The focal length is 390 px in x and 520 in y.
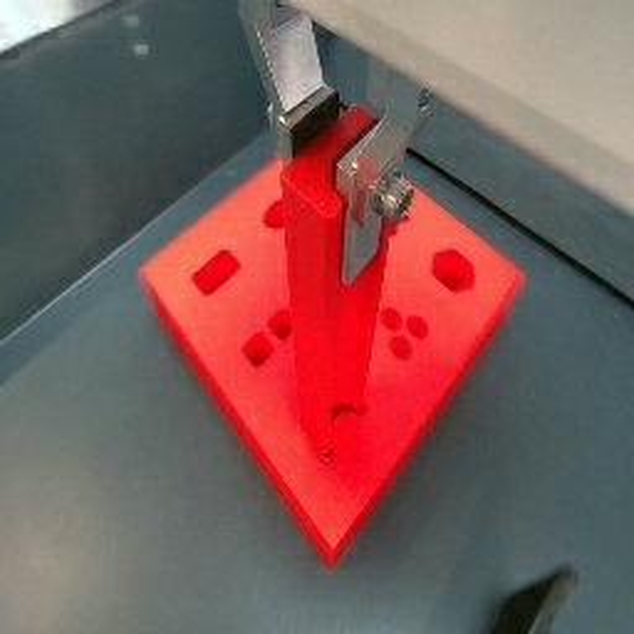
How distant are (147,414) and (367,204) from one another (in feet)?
0.865

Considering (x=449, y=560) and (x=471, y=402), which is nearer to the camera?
(x=449, y=560)

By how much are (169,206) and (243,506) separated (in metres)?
0.267

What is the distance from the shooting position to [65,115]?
13.03 inches

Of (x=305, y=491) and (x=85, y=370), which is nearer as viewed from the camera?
(x=305, y=491)

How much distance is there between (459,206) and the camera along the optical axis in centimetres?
42.4

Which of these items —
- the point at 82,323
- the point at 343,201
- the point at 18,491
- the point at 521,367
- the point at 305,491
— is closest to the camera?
the point at 343,201

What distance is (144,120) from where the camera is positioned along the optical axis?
1.246 feet

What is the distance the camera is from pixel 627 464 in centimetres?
29.4

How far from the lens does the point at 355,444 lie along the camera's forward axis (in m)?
0.252

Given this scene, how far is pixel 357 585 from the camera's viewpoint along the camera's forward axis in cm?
25.9

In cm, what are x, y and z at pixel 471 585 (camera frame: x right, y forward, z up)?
(10.9, 25.9, -13.6)

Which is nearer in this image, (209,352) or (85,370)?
(209,352)

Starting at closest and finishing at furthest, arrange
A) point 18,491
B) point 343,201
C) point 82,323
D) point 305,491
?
point 343,201 < point 305,491 < point 18,491 < point 82,323

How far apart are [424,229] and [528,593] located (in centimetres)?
21.5

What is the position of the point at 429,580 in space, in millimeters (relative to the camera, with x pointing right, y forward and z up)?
(81, 261, -135)

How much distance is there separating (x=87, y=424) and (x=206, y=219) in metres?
0.163

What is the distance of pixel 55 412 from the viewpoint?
0.317m

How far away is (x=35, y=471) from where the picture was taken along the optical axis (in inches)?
11.60

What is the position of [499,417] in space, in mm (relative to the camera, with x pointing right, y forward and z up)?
(154, 313, -62)

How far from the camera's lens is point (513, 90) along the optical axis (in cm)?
6.5

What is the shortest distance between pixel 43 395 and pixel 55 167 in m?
0.150

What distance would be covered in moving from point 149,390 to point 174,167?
0.193m
